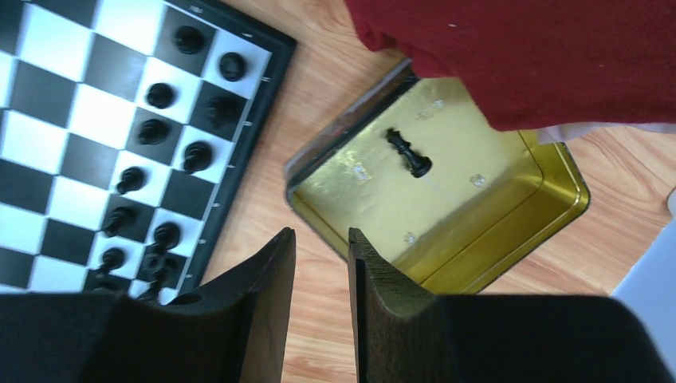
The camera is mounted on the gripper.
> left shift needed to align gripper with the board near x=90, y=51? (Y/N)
Y
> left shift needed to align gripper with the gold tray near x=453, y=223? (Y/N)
N
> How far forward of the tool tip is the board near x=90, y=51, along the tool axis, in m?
The board near x=90, y=51: 0.109 metres.
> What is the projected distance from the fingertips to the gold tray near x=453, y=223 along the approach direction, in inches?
Around 3.7 inches forward.
